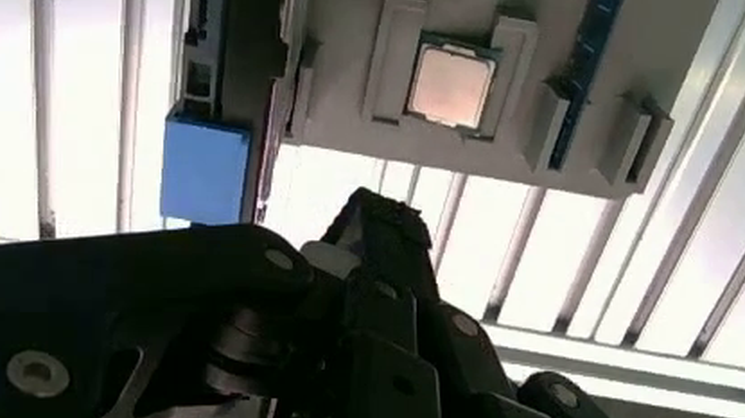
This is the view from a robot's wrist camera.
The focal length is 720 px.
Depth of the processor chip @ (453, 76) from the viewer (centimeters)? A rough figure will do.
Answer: The depth is 30 cm.
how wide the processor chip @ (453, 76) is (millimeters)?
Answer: Around 32 mm, I'd say.
